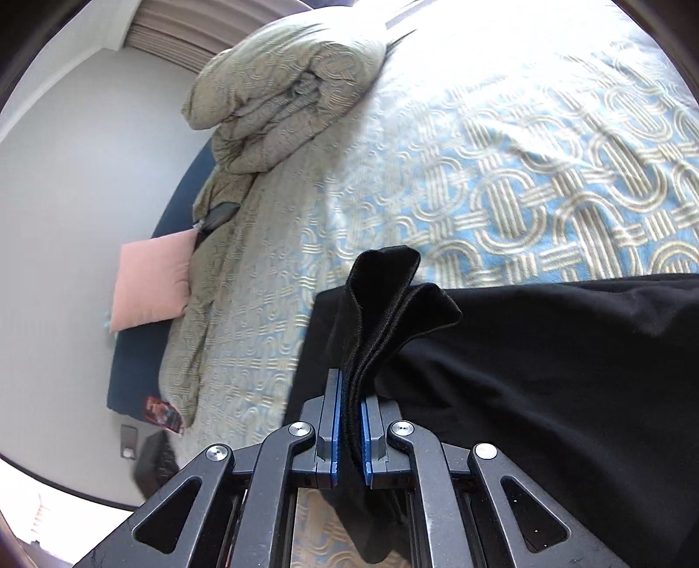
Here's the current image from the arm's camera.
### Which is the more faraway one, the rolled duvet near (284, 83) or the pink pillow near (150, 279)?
the pink pillow

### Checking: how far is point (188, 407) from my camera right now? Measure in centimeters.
59.7 cm

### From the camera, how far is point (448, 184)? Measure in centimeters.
24.2 cm

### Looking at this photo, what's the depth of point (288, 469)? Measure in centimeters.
6.5 cm

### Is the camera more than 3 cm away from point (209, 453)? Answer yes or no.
yes

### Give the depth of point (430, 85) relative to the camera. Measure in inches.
13.0 in

